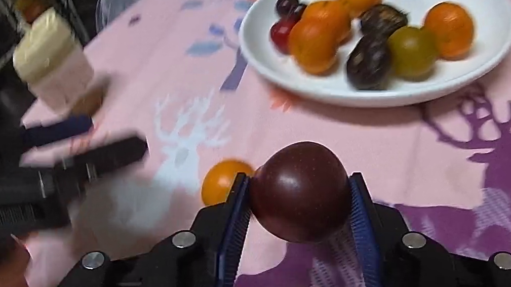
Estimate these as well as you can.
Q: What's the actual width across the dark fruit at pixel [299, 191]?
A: 0.04 m
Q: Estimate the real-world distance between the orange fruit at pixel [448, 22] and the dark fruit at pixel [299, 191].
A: 0.17 m
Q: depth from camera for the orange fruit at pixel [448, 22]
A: 0.21 m
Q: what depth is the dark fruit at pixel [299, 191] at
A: 0.10 m
